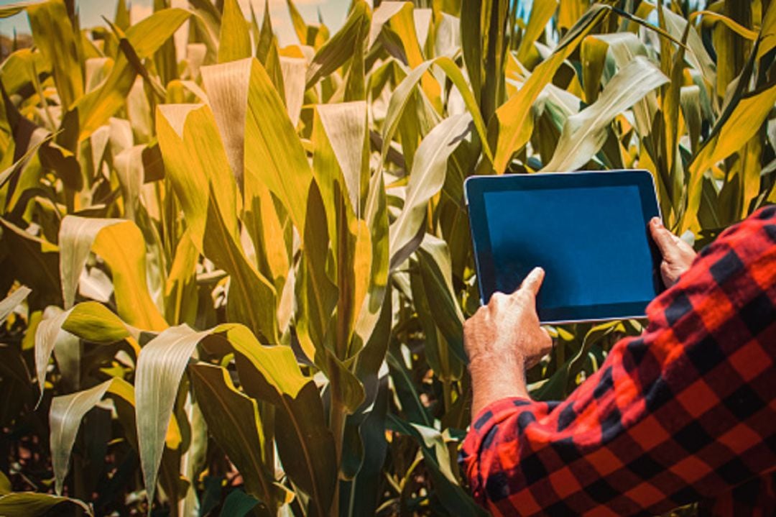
Give me the range from the camera to the tablet. Report lengths in m. Digits only.
Answer: 1.57
Need to know if the point at (689, 377) is further from the camera than the green leaf located at (213, 208). Yes or no?
Answer: no
Which is closer to the camera if you compare the point at (609, 240) and the point at (502, 143)?
Answer: point at (609, 240)
quick q: the point at (668, 196) under 1 m from the cam? Yes or no?
Answer: no
Give the 3D distance separating the green leaf located at (213, 208) and the tablet located at (569, 240). Report lengths in m. Digits only.
Answer: 0.48
